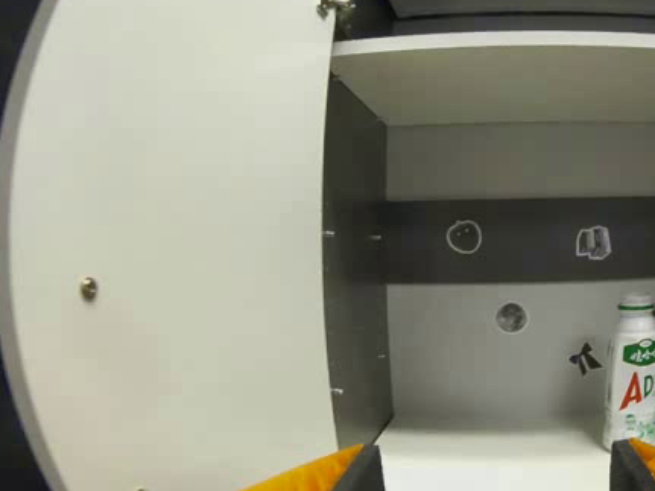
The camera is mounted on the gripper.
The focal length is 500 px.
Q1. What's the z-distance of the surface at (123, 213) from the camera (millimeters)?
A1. 184mm.

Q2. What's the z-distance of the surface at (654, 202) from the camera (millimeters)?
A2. 509mm.

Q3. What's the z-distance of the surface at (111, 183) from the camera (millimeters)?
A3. 177mm.

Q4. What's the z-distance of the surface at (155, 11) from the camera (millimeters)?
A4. 183mm.

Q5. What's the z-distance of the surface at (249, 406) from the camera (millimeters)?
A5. 265mm.

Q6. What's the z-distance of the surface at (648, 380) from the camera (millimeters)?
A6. 391mm.

